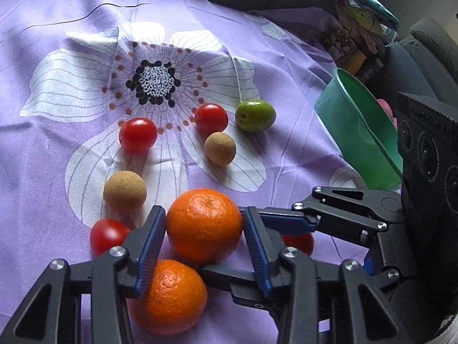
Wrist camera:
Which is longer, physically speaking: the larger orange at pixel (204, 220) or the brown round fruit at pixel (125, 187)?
the larger orange
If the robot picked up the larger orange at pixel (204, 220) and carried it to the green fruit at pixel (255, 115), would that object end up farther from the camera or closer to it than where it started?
farther
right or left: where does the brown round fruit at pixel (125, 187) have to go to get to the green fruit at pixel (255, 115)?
right
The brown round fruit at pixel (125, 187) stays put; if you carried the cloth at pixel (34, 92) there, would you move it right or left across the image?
right
